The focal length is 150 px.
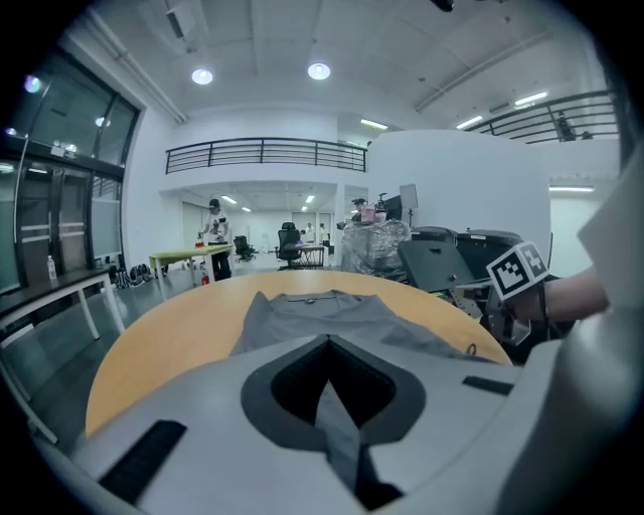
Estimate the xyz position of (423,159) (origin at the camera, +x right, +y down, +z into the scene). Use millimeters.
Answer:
(1736, -1788, 2150)

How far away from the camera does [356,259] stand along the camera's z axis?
1.393m

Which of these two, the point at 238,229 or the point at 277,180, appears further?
the point at 238,229

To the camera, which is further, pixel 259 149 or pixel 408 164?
pixel 259 149

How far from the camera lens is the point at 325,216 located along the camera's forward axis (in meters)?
6.886

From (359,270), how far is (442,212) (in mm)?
1813

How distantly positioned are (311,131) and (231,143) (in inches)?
91.34

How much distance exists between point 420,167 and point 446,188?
2.406ft

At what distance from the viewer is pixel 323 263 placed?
452.2 cm

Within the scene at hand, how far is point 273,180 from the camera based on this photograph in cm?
363.8

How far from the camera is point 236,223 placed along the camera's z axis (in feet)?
21.348

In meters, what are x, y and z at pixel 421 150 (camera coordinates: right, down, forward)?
(1.735, -1.990, 2.147)

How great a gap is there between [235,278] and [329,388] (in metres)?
0.679

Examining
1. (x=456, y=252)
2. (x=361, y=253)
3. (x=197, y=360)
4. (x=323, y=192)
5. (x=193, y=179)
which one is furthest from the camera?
(x=323, y=192)

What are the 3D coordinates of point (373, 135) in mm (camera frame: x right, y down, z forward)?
(2002, -5176, 5137)

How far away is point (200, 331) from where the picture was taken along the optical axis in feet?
0.920

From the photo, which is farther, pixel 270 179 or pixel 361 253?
pixel 270 179

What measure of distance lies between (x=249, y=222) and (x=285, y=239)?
4224 millimetres

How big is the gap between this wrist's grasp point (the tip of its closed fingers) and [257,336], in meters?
0.257

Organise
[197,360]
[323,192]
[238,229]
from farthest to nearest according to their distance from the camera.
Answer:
[238,229] > [323,192] > [197,360]

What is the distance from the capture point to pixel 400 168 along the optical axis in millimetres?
2729

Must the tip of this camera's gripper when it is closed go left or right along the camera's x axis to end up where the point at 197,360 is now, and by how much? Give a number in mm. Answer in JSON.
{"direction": "left", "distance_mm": 243}

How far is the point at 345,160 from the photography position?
13.466ft

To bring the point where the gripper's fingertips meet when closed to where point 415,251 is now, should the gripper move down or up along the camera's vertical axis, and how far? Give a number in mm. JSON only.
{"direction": "up", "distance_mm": 96}

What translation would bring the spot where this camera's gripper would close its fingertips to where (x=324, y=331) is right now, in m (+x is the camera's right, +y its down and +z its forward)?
(-0.010, 0.106, 0.209)

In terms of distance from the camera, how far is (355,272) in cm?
139.6

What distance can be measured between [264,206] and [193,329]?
23.498 ft
